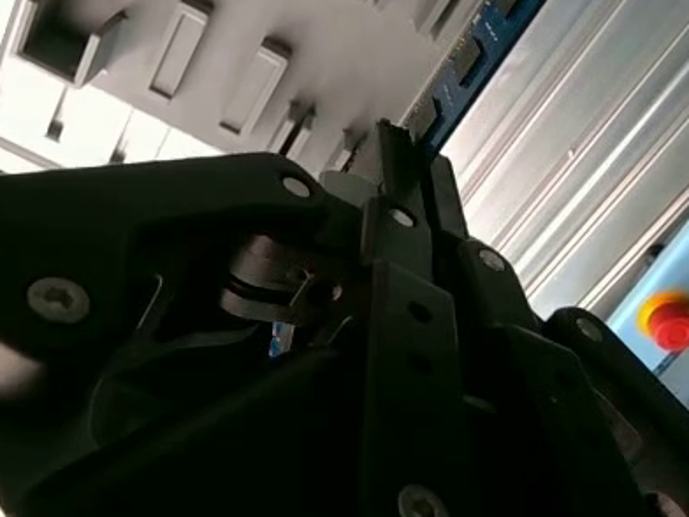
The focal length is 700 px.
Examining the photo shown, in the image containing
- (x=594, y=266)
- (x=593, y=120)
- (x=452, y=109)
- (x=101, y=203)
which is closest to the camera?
(x=101, y=203)

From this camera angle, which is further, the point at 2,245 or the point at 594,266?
the point at 594,266

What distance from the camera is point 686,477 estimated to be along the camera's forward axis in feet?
0.333

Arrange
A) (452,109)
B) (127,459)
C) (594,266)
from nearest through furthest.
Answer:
(127,459), (452,109), (594,266)

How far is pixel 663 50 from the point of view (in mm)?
378

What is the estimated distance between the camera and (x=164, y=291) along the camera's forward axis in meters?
0.100

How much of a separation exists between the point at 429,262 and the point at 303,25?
0.281 metres

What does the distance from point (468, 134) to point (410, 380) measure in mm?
343

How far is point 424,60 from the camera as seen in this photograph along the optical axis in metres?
0.380

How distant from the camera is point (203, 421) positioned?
0.074m

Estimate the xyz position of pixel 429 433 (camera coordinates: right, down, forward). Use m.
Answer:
(0.009, 0.019, 0.078)

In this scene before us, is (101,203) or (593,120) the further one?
(593,120)

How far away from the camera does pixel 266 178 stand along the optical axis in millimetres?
118

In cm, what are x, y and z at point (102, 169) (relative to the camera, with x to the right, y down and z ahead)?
(-3.5, -1.3, 10.0)

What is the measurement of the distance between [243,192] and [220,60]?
29.4 centimetres

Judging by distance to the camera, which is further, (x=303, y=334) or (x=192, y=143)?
(x=192, y=143)

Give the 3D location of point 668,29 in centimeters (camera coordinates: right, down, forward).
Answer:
(17.8, -12.6, 37.2)

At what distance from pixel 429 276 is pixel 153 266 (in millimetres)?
46

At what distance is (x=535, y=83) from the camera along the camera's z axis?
0.391m

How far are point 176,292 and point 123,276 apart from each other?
20 mm

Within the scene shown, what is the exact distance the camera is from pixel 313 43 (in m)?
0.376

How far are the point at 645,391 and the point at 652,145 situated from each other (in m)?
0.340

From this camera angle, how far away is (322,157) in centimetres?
41.5
